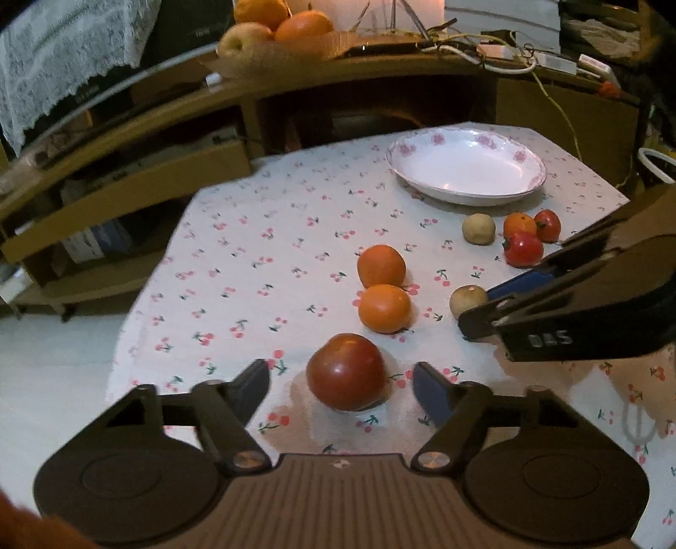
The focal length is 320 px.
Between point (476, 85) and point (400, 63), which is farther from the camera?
point (476, 85)

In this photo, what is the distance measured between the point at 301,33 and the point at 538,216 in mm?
368

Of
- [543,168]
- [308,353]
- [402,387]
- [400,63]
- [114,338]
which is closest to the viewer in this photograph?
[402,387]

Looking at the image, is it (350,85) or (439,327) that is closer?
(439,327)

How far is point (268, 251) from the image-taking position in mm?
289

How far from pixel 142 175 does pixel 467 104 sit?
594 mm

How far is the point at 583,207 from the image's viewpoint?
271 mm

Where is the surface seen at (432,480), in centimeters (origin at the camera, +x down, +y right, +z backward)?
(3.8, 1.9, -5.4)

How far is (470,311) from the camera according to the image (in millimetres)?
174

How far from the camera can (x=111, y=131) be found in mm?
397

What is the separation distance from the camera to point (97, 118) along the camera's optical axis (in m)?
0.55

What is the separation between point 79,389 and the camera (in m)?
0.50

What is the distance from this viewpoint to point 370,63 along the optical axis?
1.168ft

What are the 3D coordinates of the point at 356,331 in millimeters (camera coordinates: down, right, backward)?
(26, 11, -214)

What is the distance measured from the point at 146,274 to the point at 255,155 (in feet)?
1.03

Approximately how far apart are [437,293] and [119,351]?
277 mm

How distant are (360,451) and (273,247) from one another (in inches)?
7.94

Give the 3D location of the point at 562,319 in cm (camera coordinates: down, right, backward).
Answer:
(0.9, 7.2, -8.4)

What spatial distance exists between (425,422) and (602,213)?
12.61 inches

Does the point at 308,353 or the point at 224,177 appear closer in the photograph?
the point at 308,353

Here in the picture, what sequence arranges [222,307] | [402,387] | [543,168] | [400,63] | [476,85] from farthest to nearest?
[476,85], [400,63], [543,168], [222,307], [402,387]

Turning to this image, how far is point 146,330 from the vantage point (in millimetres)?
233

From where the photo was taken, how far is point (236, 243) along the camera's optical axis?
0.30 metres
